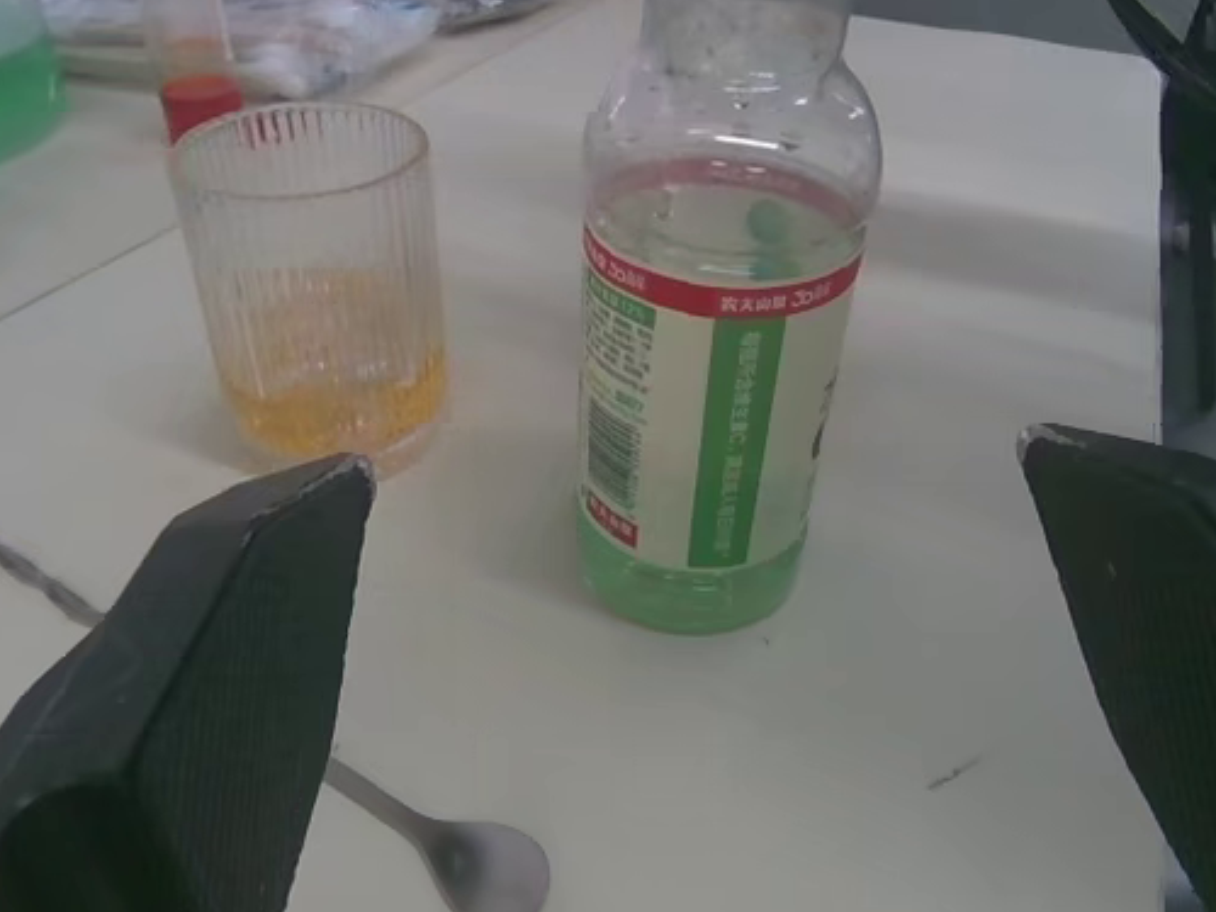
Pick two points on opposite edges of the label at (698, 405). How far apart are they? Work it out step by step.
True span ≈ 5.7 cm
Edges: (582, 395), (824, 417)
Span in the image = √((824 - 582)² + (417 - 395)²) = 243 px
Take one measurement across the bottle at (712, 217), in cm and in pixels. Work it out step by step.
True span ≈ 5.8 cm
Edges: (588, 215), (868, 220)
Span in the image = √((868 - 588)² + (220 - 215)²) = 280 px
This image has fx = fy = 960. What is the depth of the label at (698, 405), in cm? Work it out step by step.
Depth = focal length × true span / span in the image = 960 × 5.7 / 243 = 22.5 cm
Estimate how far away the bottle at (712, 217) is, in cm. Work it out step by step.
Depth = focal length × true span / span in the image = 960 × 5.8 / 280 = 19.9 cm
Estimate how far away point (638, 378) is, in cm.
21.5
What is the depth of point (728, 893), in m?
0.188
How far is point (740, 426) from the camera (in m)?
0.213
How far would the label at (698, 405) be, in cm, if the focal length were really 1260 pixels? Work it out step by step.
Depth = focal length × true span / span in the image = 1260 × 5.7 / 243 = 29.6 cm
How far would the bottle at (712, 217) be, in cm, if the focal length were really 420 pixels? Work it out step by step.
Depth = focal length × true span / span in the image = 420 × 5.8 / 280 = 8.7 cm
